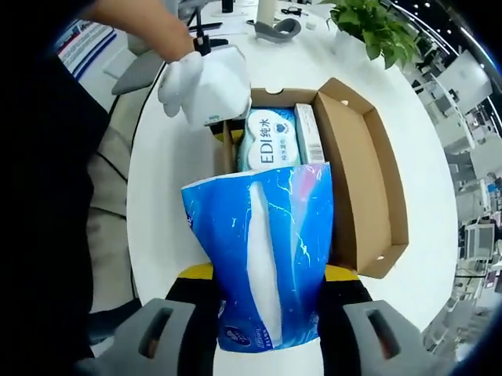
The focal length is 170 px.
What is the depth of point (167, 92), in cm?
9.3
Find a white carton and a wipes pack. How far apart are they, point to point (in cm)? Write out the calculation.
White carton: at (308, 134), depth: about 23.9 cm
Wipes pack: at (270, 140), depth: about 23.2 cm
Offset across the image: about 6.2 cm
Depth offset = 23.9 - 23.2 = 0.7 cm
Distance = sqrt(offset across the image^2 + depth offset^2) = sqrt(6.2^2 + 0.7^2) = 6.2 cm
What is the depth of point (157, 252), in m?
0.23
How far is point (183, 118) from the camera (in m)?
0.29
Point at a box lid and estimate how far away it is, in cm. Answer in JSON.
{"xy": [381, 196], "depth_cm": 25.8}
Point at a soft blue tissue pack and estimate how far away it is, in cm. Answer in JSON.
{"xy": [263, 251], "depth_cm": 7.5}
